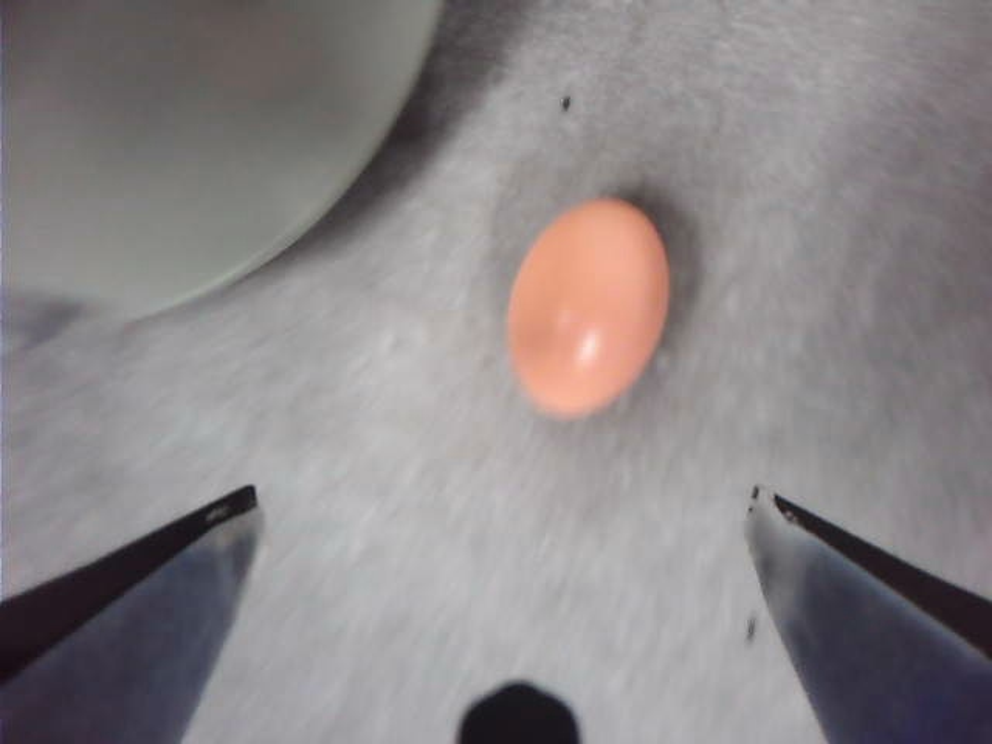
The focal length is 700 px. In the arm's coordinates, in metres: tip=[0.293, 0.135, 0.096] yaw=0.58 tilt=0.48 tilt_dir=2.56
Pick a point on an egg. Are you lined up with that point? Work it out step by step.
Egg: at (586, 313)
Spot straight below the gripper: (560, 470)
Gap right in the image ≈ 0.010 m
Gap up in the image ≈ 0.045 m
Image right, in the arm's axes = (cos(yaw), sin(yaw)) = (cos(0.58), sin(0.58)) = (0.836, 0.548)
Image up, in the arm's axes = (-sin(yaw), cos(yaw)) = (-0.548, 0.836)
Move = gap right × image right + gap up × image up = 0.010 × (0.836, 0.548) + 0.045 × (-0.548, 0.836) = (-0.016, 0.043) m
Goal = tip + move = (0.293, 0.135) + (-0.016, 0.043) = (0.277, 0.178) m
Distance to move = √((-0.016)² + 0.043²) = 0.046 m
Lined up (within 0.02 m)? 0.046 ≥ 0.02, so no
